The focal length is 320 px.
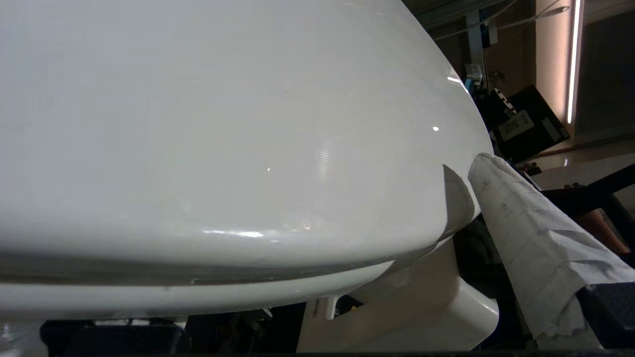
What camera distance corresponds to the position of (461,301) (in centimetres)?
27.8
